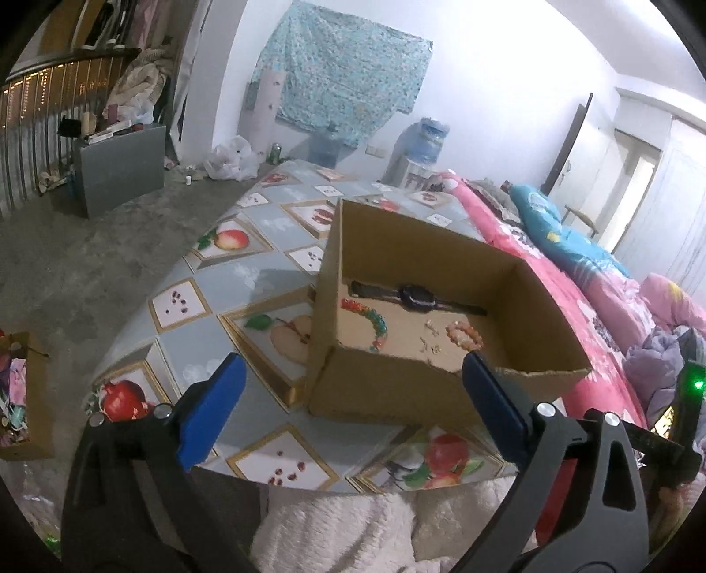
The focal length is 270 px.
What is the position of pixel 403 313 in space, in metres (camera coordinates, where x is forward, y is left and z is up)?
(0.364, -0.066, -0.044)

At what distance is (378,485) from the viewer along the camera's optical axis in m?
0.187

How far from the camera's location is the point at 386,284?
395 mm

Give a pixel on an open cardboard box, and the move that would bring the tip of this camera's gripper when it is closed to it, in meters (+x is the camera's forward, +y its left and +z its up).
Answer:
[384,388], offset (0.049, -0.021, -0.041)

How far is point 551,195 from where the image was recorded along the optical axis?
212.3cm

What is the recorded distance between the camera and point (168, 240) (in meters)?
0.996

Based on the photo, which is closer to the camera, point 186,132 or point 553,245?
point 553,245

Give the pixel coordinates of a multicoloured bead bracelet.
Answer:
(373, 320)

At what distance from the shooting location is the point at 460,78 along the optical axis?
1706mm

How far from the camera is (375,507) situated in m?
0.174

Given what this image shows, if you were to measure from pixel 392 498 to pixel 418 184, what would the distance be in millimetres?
2263

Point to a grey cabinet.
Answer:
(119, 168)

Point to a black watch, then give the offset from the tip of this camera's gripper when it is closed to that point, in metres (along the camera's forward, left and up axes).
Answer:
(417, 298), offset (0.245, -0.088, 0.011)

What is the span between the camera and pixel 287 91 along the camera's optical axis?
5.836 feet

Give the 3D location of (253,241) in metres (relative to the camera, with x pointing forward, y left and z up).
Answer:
(0.387, 0.153, 0.060)

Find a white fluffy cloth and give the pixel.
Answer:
(344, 529)

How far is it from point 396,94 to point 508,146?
118.2cm

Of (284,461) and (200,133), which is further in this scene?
(200,133)

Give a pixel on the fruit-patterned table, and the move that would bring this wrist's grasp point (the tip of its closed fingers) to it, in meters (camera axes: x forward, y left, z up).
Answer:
(247, 282), offset (0.190, 0.134, 0.033)

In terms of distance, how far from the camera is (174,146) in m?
1.451

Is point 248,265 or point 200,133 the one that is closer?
point 248,265

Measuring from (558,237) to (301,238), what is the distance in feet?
2.808

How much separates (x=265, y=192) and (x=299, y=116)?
1863 mm
